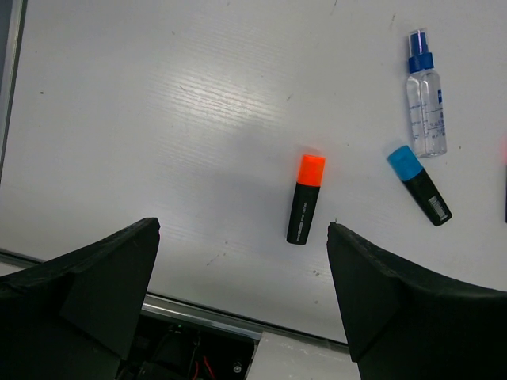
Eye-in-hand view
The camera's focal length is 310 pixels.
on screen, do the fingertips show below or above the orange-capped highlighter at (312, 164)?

Below

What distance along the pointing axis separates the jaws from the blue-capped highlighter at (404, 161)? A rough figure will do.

About 17 centimeters

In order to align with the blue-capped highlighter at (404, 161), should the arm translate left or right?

Right

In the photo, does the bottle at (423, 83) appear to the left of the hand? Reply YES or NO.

NO

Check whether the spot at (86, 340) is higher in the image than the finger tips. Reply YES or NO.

NO

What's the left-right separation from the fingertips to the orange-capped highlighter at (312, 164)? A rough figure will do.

Right 7 centimeters

